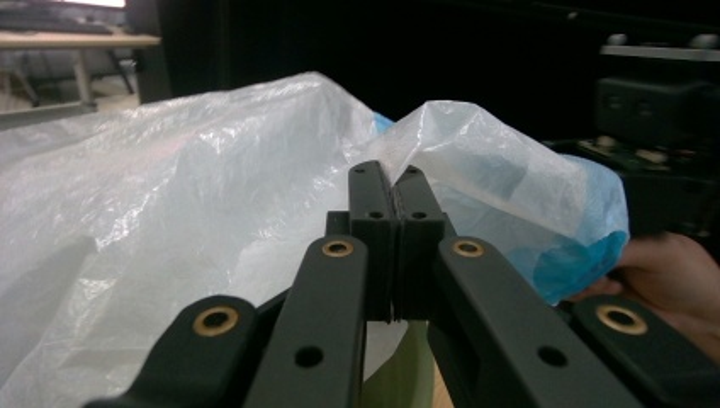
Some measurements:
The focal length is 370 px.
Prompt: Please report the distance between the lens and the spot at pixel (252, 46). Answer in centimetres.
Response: ~148.5 cm

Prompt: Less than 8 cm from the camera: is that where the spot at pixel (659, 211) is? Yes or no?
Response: no

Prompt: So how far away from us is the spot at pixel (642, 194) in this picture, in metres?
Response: ~0.174 m

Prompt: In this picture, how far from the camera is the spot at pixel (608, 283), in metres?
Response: ~0.217 m

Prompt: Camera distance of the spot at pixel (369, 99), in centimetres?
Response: ~132.2 cm

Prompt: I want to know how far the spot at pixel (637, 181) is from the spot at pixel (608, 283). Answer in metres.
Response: ~0.075 m

